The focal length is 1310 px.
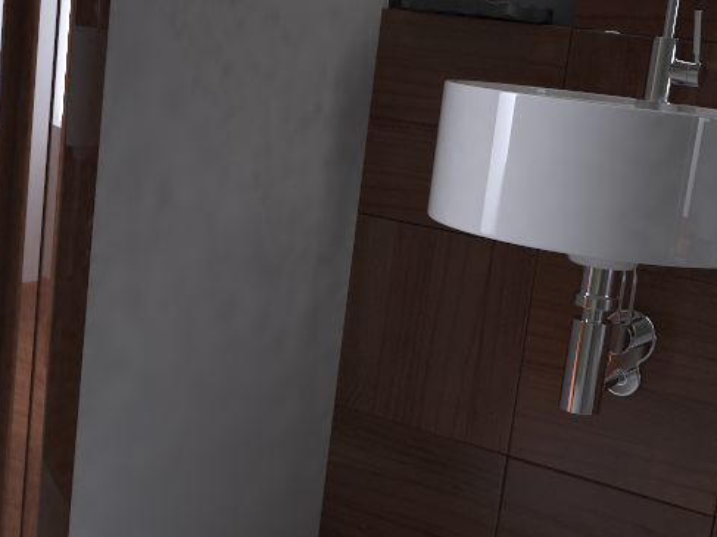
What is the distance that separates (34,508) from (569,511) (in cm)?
79

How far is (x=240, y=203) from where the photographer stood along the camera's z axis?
5.89 ft

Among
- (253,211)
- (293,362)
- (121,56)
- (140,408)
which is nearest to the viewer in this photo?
(121,56)

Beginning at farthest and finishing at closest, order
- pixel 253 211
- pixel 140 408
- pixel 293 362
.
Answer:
1. pixel 293 362
2. pixel 253 211
3. pixel 140 408

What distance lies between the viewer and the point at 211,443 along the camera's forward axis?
6.06 feet

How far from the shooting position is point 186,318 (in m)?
1.74

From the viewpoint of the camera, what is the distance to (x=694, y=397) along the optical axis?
1.80m

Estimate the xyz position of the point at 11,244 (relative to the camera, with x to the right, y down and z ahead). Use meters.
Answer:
(-0.41, -0.03, 1.54)

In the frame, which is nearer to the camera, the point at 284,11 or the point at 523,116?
the point at 523,116

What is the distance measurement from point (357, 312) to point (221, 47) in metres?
0.56

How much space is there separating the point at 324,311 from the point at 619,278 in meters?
0.52

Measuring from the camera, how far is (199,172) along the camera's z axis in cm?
170

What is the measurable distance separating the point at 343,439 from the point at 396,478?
112mm

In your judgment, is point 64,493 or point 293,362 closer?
point 64,493

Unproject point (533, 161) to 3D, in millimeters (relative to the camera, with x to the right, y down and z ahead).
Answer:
(193, -118, 1453)

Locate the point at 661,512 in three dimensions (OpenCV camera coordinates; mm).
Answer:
(428, 345, 1846)

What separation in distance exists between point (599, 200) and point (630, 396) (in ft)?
1.66

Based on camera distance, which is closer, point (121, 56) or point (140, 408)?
point (121, 56)

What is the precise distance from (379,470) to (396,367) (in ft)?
0.57

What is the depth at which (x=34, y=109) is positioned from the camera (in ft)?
4.91

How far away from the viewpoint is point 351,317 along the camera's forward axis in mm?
2089

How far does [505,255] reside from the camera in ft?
6.35

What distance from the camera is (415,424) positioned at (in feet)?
6.71
